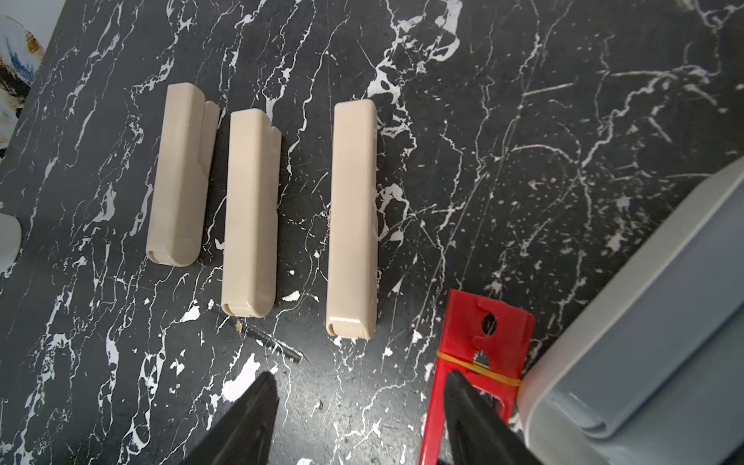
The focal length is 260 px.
how far in front of the tool tip is the red pruning pliers located at 483,333, along the approach
Give it in millimetres.
=> 44 mm
In which direction and by how much should the end effector translate sideways to align with the red pruning pliers located at 483,333? Give it in millimetres.
=> 66 mm to the right
